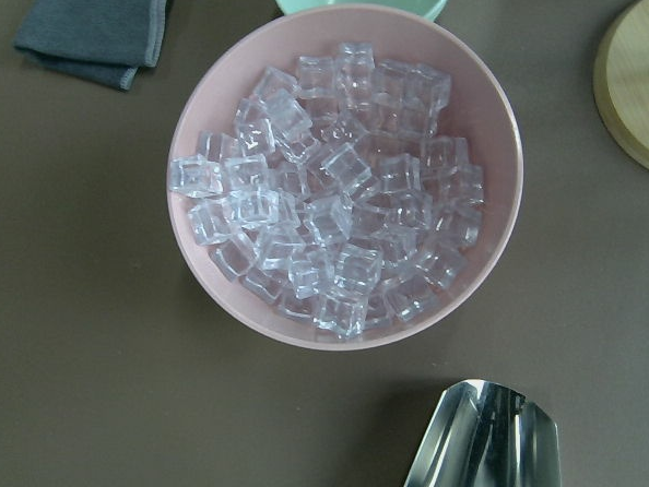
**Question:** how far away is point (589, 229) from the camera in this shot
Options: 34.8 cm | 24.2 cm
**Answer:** 34.8 cm

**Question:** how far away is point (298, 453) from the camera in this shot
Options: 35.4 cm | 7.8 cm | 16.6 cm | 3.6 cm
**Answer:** 35.4 cm

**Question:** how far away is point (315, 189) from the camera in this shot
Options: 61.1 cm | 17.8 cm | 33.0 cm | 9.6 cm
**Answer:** 33.0 cm

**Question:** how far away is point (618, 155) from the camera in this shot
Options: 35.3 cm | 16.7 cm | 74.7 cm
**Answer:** 35.3 cm

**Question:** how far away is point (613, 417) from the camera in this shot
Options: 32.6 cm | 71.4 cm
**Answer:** 32.6 cm

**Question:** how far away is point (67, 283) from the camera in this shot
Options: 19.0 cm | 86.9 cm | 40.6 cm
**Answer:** 40.6 cm

